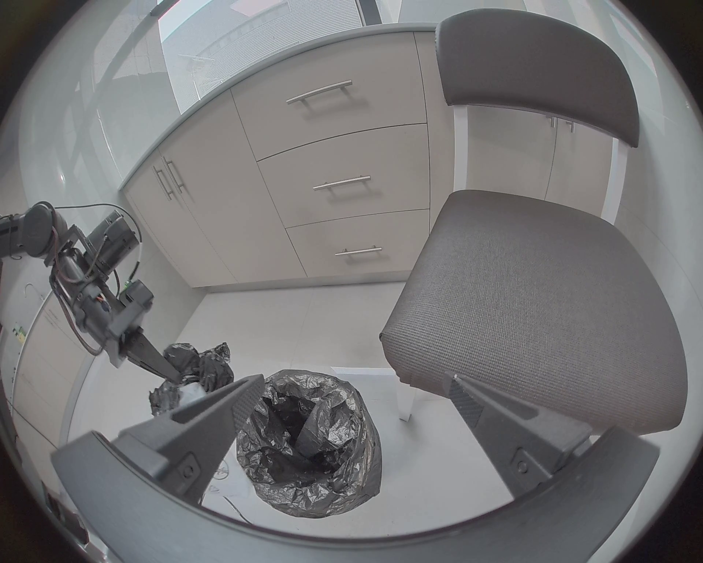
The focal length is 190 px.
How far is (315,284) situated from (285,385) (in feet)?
1.908

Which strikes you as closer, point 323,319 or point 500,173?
point 500,173

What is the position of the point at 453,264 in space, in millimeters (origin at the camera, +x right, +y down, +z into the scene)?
(96, -16, 164)

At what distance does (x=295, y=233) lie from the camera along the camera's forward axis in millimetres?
605

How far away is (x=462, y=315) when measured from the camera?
123 mm

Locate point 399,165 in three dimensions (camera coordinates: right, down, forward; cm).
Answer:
(12.1, -28.7, 42.1)

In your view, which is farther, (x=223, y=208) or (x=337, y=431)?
(x=223, y=208)

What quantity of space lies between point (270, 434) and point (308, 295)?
0.606 meters

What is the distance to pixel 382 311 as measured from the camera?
69.2 cm

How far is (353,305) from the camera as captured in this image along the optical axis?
74.1 cm

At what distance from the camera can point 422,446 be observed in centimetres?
35.9

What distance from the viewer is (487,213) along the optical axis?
0.225 m

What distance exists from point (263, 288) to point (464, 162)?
3.147 feet

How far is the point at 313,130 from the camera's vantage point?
1.244ft

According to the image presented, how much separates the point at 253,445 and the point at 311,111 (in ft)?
2.275

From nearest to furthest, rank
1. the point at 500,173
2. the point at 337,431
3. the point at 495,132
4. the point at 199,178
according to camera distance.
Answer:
the point at 337,431, the point at 495,132, the point at 500,173, the point at 199,178

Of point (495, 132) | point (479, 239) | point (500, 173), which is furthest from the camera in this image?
point (500, 173)

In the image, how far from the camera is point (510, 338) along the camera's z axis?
0.321ft

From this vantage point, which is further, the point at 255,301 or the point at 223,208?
the point at 255,301

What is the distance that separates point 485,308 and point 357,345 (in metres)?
0.534

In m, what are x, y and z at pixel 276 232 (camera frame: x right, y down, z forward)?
(-0.252, -0.166, 0.609)

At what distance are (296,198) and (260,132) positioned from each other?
20.7 cm

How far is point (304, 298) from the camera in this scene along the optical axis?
32.60 inches
